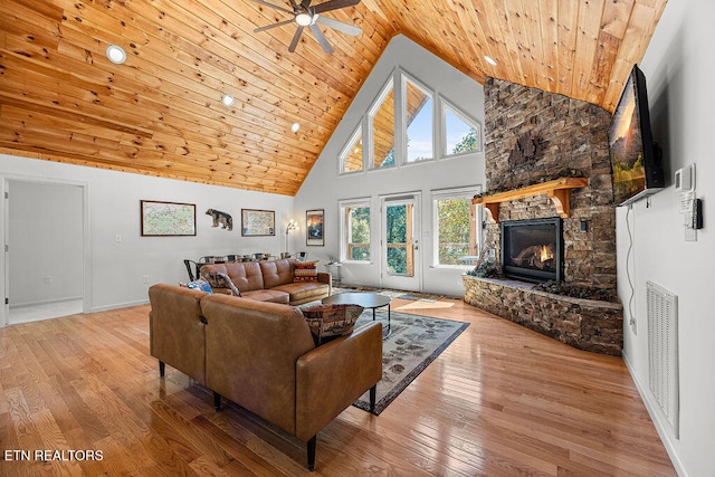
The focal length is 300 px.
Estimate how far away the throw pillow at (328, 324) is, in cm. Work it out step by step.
Endpoints: (300, 310), (363, 310)
True span ≈ 38.1 cm
Span in the image = 363 − 300 = 63 px
Distance = focal length × true span ÷ span in the image = 300 × 38.1 ÷ 63 = 181.4 cm
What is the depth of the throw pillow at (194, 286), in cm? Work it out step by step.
Endpoints: (179, 283), (213, 291)
True span ≈ 34.0 cm
Span in the image = √((213 − 179)² + (291 − 283)²) = 35 px
Distance = focal length × true span ÷ span in the image = 300 × 34.0 ÷ 35 = 291.4 cm
